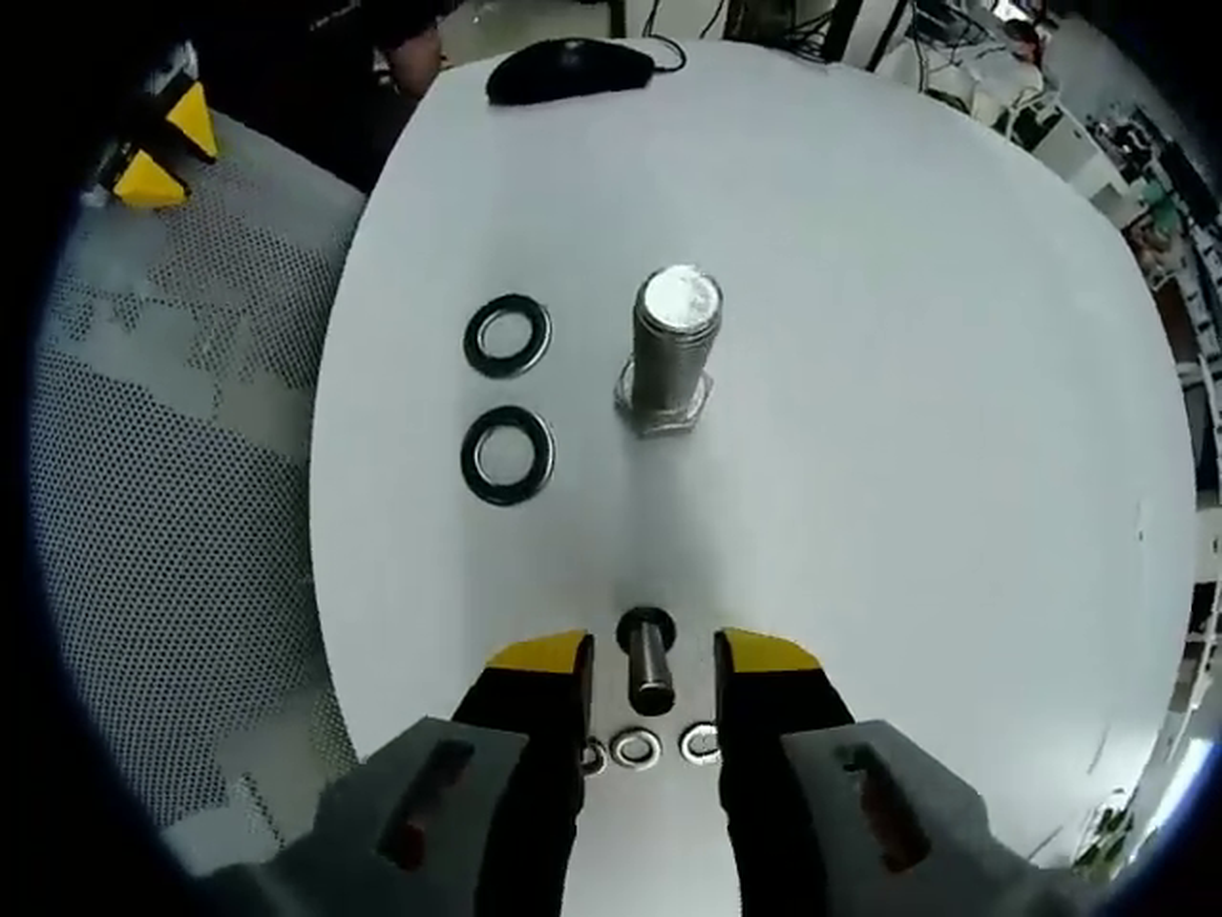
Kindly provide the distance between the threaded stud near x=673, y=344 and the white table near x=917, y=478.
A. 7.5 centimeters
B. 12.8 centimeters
B
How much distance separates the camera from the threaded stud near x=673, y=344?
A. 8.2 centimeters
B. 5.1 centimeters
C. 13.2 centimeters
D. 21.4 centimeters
A
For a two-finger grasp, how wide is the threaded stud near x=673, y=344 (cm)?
1.7 centimeters.
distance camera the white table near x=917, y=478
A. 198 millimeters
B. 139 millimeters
B
